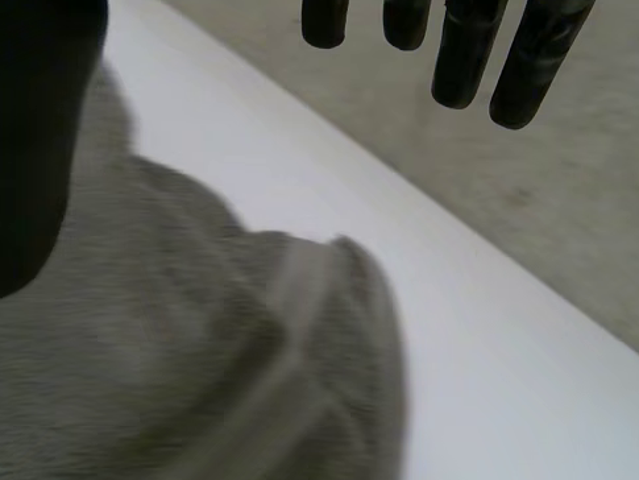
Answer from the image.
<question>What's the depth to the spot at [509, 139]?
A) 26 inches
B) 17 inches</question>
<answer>A) 26 inches</answer>
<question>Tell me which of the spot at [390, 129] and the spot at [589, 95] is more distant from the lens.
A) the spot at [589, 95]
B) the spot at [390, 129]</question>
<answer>B) the spot at [390, 129]</answer>
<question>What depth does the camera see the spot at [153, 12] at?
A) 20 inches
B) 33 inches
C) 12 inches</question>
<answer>B) 33 inches</answer>
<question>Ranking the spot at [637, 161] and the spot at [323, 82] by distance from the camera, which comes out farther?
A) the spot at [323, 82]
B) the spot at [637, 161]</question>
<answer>A) the spot at [323, 82]</answer>
